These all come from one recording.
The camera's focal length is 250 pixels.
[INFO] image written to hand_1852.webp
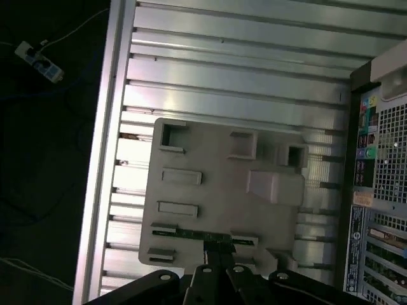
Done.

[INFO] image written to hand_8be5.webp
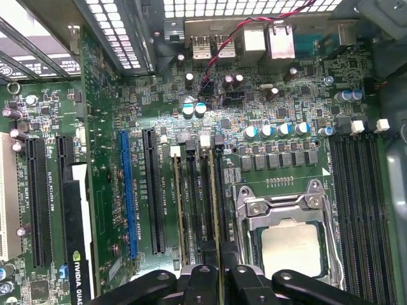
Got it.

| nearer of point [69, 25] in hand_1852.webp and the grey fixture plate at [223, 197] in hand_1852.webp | grey fixture plate at [223, 197] in hand_1852.webp |
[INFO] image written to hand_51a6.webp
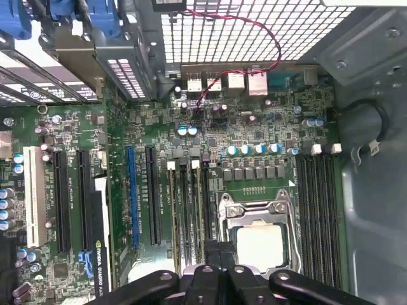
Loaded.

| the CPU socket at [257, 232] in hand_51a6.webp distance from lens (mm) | 235 |
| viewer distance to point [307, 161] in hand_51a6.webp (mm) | 245 |
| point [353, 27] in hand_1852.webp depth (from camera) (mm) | 378 |
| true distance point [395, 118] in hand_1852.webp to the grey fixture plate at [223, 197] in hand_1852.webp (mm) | 231 |
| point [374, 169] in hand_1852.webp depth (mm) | 316 |
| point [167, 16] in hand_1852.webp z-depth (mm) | 372 |
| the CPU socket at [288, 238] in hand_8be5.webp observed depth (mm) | 186 |
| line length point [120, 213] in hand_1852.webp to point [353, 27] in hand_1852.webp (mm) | 447 |
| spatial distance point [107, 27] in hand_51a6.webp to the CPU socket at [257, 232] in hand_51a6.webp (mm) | 202 |
